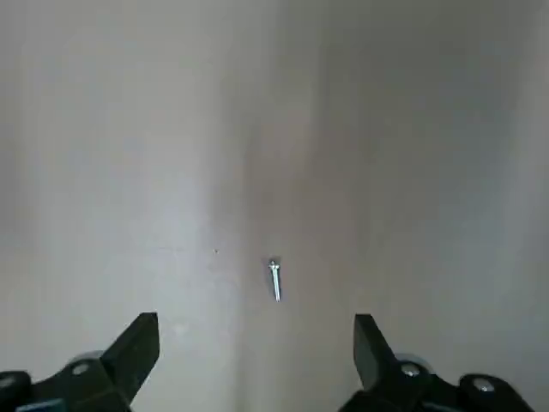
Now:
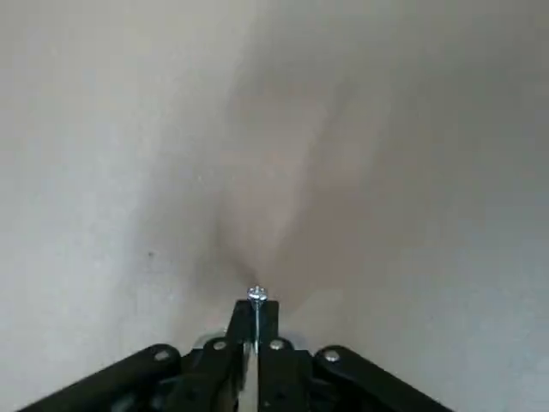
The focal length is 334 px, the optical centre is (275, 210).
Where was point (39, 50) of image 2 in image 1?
[119, 150]
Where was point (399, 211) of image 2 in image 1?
[359, 179]
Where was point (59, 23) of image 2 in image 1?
[127, 131]
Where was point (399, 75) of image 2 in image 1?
[333, 99]
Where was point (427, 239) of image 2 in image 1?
[383, 191]
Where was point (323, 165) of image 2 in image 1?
[305, 165]
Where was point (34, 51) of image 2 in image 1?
[117, 151]
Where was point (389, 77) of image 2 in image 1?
[327, 102]
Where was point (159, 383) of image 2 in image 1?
on the gripper
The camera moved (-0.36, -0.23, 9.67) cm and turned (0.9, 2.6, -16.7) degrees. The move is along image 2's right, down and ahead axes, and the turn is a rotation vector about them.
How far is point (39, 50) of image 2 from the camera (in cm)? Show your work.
Same point in image 1: (119, 150)
Lens distortion: small
With the camera's turn undone = (119, 150) rotated by (-0.9, -2.6, 16.7) degrees = (125, 109)
Parallax in x = 125 - 39 = 86 px
Pixels from centre = 125 - 275 = -150 px
Depth = (focal length × move right - pixels from centre × move ahead) / parallax = (334 × (-0.36) - (-150) × 9.67) / 86 = (-120.24 - (-1450.5)) / 86 = 1330.26 / 86 = 15.5 cm
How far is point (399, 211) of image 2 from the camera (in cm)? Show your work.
Same point in image 1: (359, 179)
Lens distortion: small
With the camera's turn undone = (359, 179) rotated by (-0.9, -2.6, 16.7) degrees = (348, 207)
Parallax in x = 348 - 399 = -51 px
Pixels from centre = 348 - 275 = 73 px
Depth = (focal length × move right - pixels from centre × move ahead) / parallax = (334 × (-0.36) - 73 × 9.67) / (-51) = (-120.24 - 705.91) / (-51) = -826.15 / (-51) = 16.2 cm
